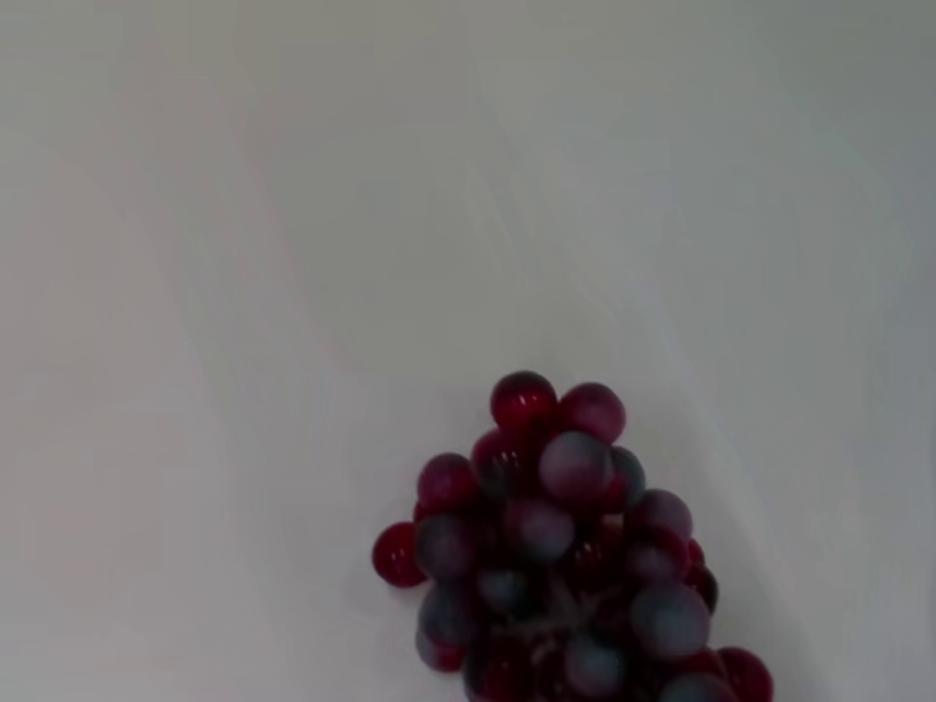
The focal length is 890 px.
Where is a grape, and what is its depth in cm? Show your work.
Position in the image: (670, 622)
Opposite edges: (631, 622), (710, 622)
Apparent size = 710 - 631 = 79 px
True size: about 2.0 cm
Distance = focal length * true size / apparent size = 890 * 2.0 / 79 = 22.5 cm
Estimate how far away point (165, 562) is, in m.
0.306
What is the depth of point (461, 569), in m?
0.261
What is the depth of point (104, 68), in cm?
37.6
